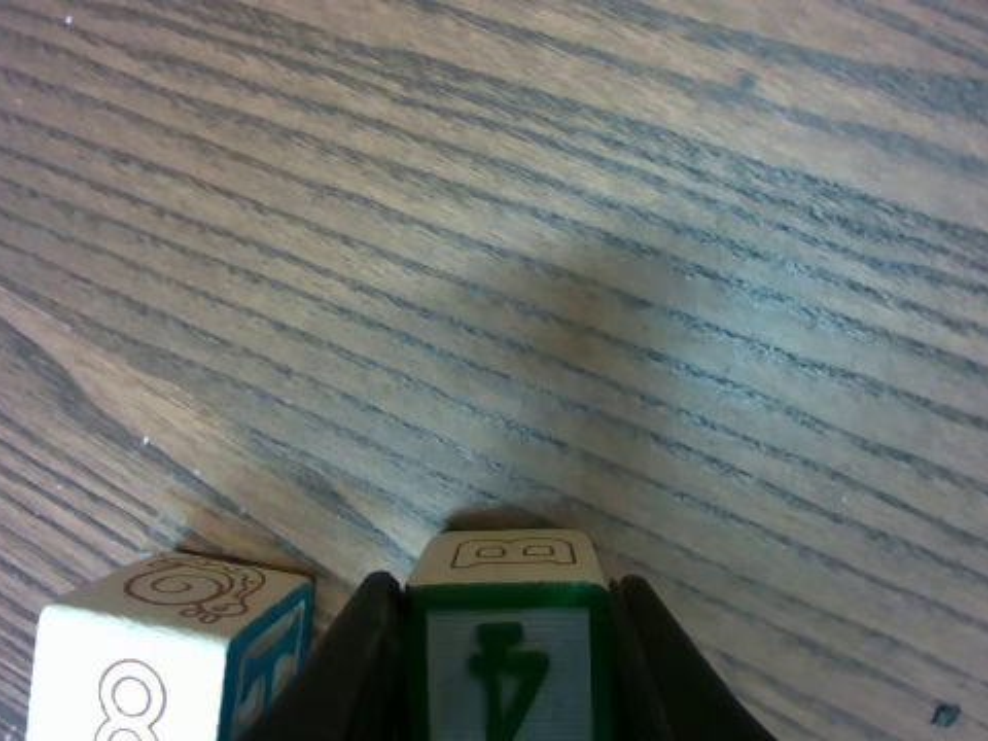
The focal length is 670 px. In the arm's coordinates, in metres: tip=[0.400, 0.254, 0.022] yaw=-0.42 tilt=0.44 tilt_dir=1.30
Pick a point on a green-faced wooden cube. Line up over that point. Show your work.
Green-faced wooden cube: pixel (509, 680)
Where the gripper would land: (527, 612)
Gap right in the picture ≈ -0.002 m
Gap up in the picture ≈ -0.004 m
Picture right, in the arm's axes = (cos(yaw), sin(yaw)) = (cos(-0.42), sin(-0.42)) = (0.913, -0.408)
Picture up, in the arm's axes = (-sin(yaw), cos(yaw)) = (0.408, 0.913)
Move = gap right × picture right + gap up × picture up = -0.002 × (0.913, -0.408) + (-0.004) × (0.408, 0.913) = (-0.003, -0.003) m
Target = tip + move = (0.400, 0.254) + (-0.003, -0.003) = (0.397, 0.251) m
Length of the move = √((-0.003)² + (-0.003)²) = 0.004 m
Already lined up (within 0.02 m)? 0.004 < 0.02, so yes
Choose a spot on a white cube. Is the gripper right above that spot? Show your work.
White cube: pixel (175, 641)
Where the gripper would land: (527, 612)
Gap right in the picture ≈ -0.052 m
Gap up in the picture ≈ -0.006 m
Picture right, in the arm's axes = (cos(yaw), sin(yaw)) = (cos(-0.42), sin(-0.42)) = (0.913, -0.408)
Picture up, in the arm's axes = (-sin(yaw), cos(yaw)) = (0.408, 0.913)
Move = gap right × picture right + gap up × picture up = -0.052 × (0.913, -0.408) + (-0.006) × (0.408, 0.913) = (-0.050, 0.016) m
Target = tip + move = (0.400, 0.254) + (-0.050, 0.016) = (0.350, 0.270) m
Length of the move = √((-0.050)² + 0.016²) = 0.052 m
Lined up (within 0.02 m)? 0.052 ≥ 0.02, so no
